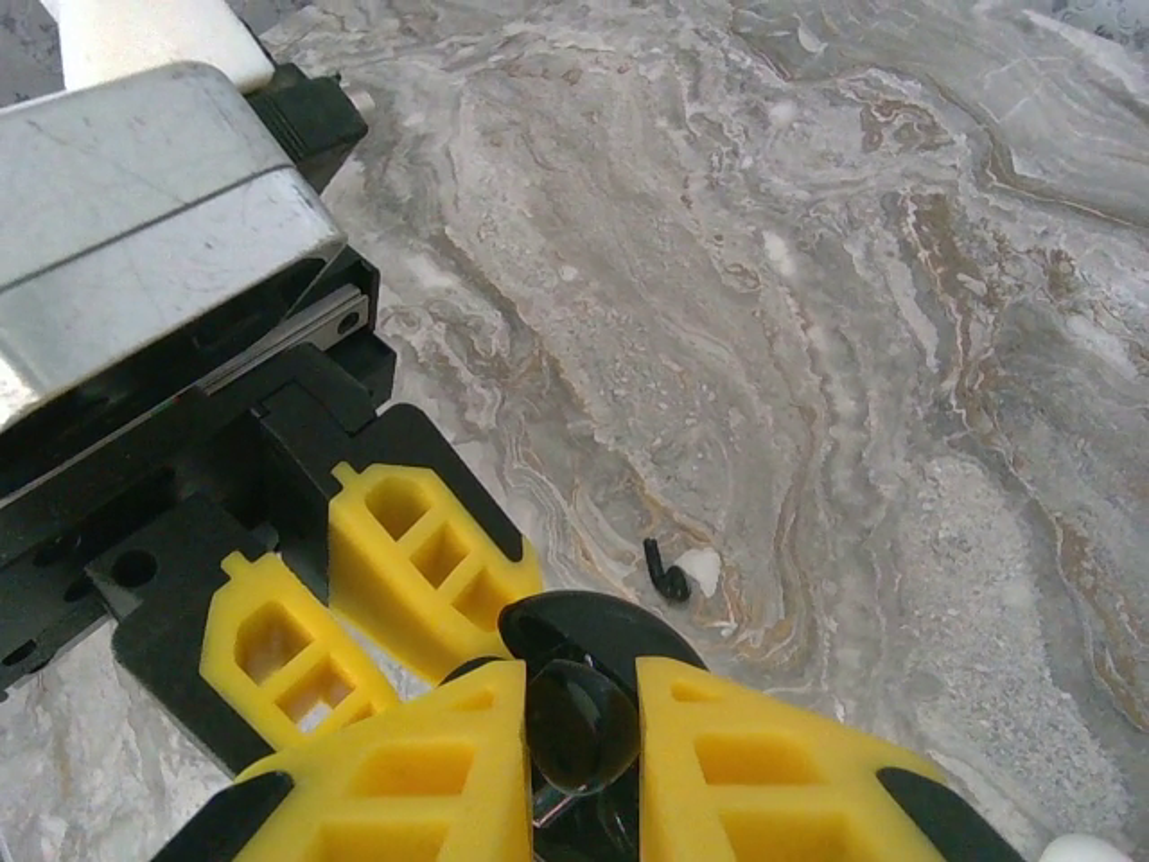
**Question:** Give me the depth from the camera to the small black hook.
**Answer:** 11.6 inches

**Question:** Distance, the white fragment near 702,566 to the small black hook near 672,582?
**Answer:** 0.8 inches

